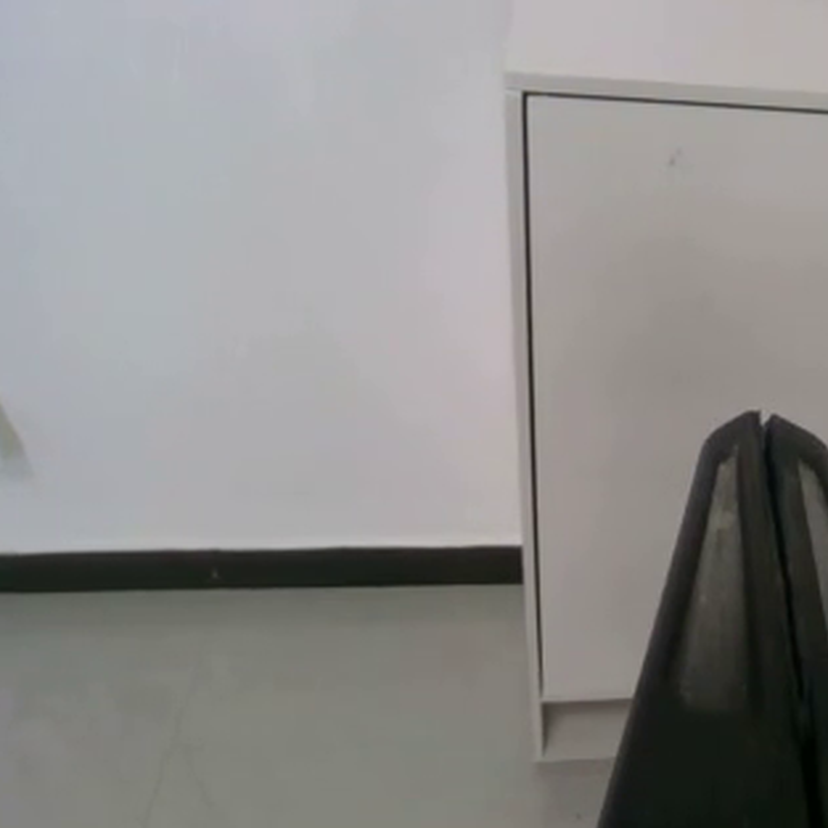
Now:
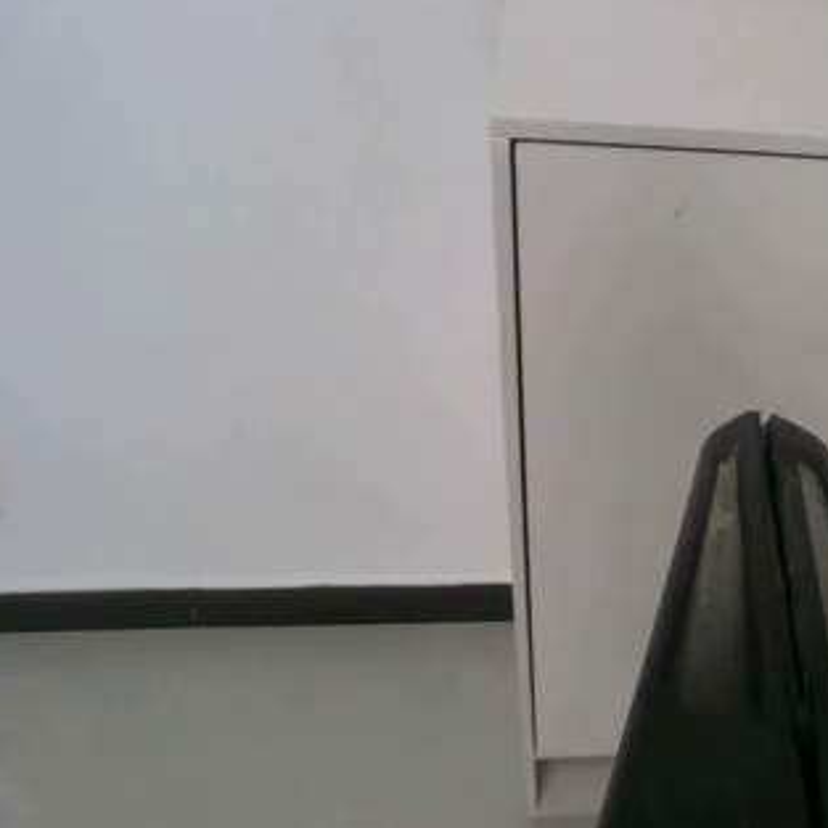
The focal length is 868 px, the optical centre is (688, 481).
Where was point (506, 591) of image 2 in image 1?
[516, 553]
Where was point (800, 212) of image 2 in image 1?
[783, 163]
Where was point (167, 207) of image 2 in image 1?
[197, 177]
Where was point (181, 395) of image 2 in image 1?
[206, 359]
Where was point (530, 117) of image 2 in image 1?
[539, 72]
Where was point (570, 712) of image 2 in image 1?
[576, 662]
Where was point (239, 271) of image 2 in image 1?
[263, 238]
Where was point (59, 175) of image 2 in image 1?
[97, 146]
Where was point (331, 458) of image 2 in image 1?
[347, 421]
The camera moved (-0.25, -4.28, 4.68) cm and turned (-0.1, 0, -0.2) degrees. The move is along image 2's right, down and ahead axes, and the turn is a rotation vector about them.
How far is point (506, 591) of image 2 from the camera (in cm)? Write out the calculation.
In image 1: (516, 553)
Lens distortion: small
With the camera's turn undone = (516, 553) rotated by (0.1, 0, 0.2) degrees = (516, 551)
Parallax in y = 551 - 591 = -40 px
Pixels from centre = 551 - 481 = 70 px
Depth = (focal length * move down - pixels from centre * move ahead) / parallax = (868 * (-4.28) - 70 * 4.68) / (-40) = (-3715.04 - 327.6) / (-40) = -4042.64 / (-40) = 101.1 cm
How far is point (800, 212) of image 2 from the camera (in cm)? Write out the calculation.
In image 1: (783, 163)
Lens distortion: small
With the camera's turn undone = (783, 163) rotated by (0.1, 0, 0.2) degrees = (784, 162)
Parallax in y = 162 - 212 = -50 px
Pixels from centre = 162 - 481 = -319 px
Depth = (focal length * move down - pixels from centre * move ahead) / parallax = (868 * (-4.28) - (-319) * 4.68) / (-50) = (-3715.04 - (-1492.92)) / (-50) = -2222.12 / (-50) = 44.4 cm
